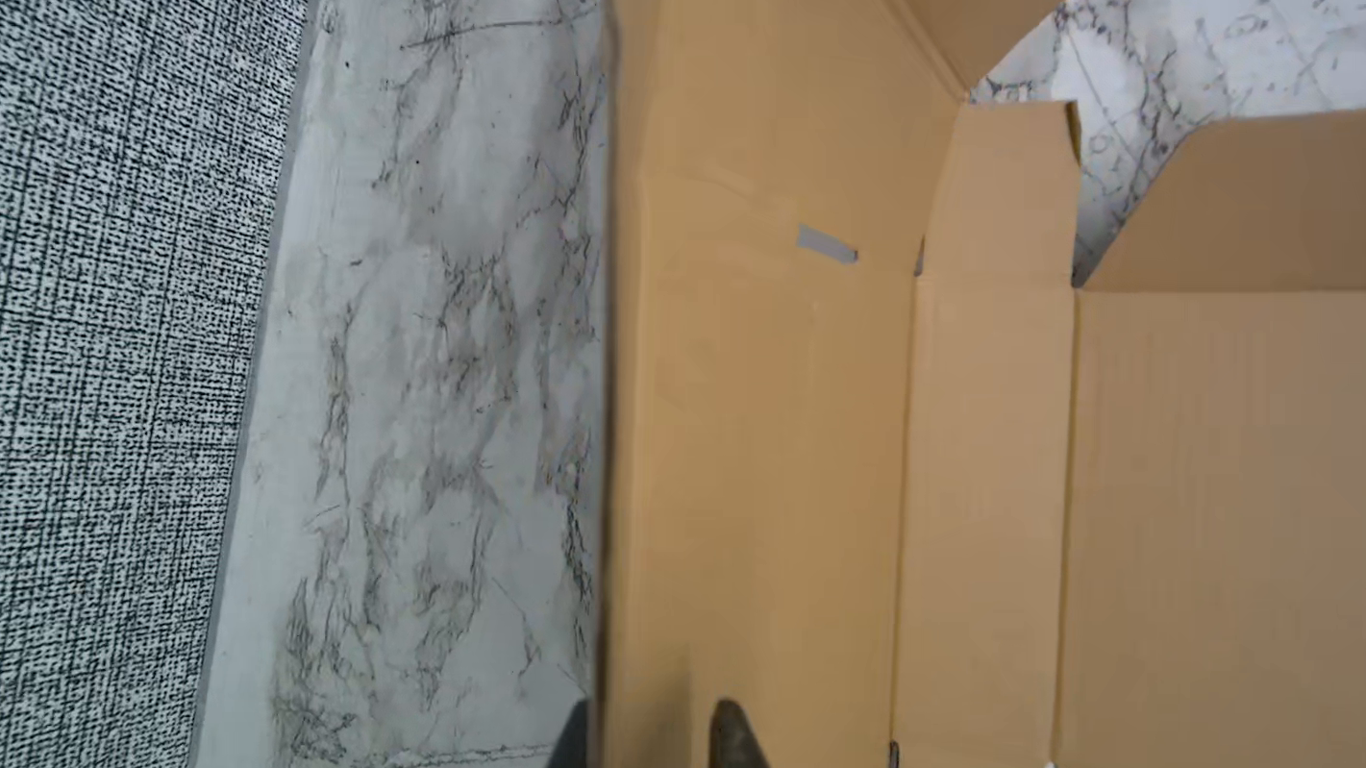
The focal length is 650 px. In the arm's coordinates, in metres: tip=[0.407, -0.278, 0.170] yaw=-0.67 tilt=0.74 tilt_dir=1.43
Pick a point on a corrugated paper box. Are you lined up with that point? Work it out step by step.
Corrugated paper box: at (1139, 530)
Going straight down, the gripper lands at: (645, 745)
Gap right in the picture ≈ 0.096 m
Gap up in the picture ≈ 0.021 m
Picture right, in the arm's axes = (cos(yaw), sin(yaw)) = (cos(-0.67), sin(-0.67)) = (0.784, -0.621)
Picture up, in the arm's axes = (-sin(yaw), cos(yaw)) = (0.621, 0.784)
Move = gap right × picture right + gap up × picture up = 0.096 × (0.784, -0.621) + 0.021 × (0.621, 0.784) = (0.088, -0.043) m
Target = tip + move = (0.407, -0.278) + (0.088, -0.043) = (0.495, -0.321) m
Length of the move = √(0.088² + (-0.043)²) = 0.098 m
Lined up (within 0.02 m)? 0.098 ≥ 0.02, so no
